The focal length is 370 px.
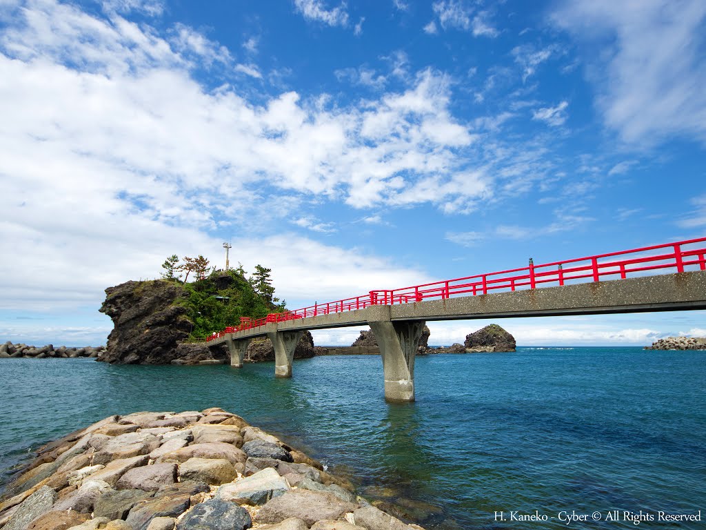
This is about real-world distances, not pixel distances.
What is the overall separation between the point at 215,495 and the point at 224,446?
125 inches

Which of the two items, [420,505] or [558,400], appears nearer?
[420,505]

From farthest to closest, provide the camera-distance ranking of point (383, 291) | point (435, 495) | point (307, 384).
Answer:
1. point (307, 384)
2. point (383, 291)
3. point (435, 495)

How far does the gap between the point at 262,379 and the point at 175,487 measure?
32.1 metres

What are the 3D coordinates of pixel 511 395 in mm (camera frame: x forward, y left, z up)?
(27781, -11973, -9791)

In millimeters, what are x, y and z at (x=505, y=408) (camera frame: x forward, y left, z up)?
(21609, -8949, -8384)

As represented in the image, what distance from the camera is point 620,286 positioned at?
12.6 metres

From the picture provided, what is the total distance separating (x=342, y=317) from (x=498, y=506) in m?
18.8

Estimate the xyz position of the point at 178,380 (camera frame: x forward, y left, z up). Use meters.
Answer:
(37.91, 17.90, -11.87)

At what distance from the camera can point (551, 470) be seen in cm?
1116

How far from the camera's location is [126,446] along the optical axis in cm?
1073

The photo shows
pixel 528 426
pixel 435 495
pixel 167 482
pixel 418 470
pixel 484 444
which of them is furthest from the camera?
pixel 528 426

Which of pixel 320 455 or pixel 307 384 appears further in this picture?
pixel 307 384

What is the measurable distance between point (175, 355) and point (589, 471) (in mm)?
66065

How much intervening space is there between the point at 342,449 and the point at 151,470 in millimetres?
6865

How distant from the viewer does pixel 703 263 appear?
35.6 feet

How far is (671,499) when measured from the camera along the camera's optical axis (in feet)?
30.2

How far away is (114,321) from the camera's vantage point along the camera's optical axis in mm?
72062

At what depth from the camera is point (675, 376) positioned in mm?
43844

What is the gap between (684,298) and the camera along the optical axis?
37.1ft

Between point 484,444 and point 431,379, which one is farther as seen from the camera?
point 431,379

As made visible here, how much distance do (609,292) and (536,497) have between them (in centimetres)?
742

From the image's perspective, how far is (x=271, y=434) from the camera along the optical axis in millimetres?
15797
